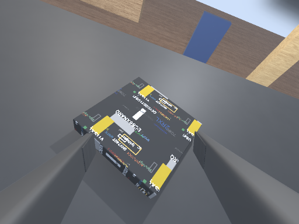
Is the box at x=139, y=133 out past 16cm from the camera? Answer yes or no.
Yes
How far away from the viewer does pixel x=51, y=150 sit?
21.1cm
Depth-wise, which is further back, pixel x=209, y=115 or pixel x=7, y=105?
Pixel x=209, y=115
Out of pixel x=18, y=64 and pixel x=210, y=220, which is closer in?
Pixel x=210, y=220
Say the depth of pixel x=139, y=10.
218.5cm
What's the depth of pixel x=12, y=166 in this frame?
18.9cm
